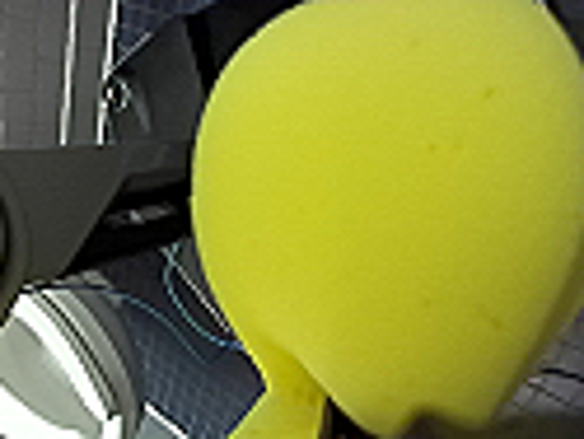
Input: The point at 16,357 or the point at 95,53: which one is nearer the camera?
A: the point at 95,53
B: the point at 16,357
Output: B
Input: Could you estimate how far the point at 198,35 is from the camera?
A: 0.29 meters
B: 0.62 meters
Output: B
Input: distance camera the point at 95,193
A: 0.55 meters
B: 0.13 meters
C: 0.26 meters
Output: C
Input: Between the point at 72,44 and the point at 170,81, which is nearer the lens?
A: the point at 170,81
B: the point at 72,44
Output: A
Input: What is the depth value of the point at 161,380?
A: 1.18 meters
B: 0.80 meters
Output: A
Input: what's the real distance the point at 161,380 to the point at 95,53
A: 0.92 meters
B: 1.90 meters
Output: A
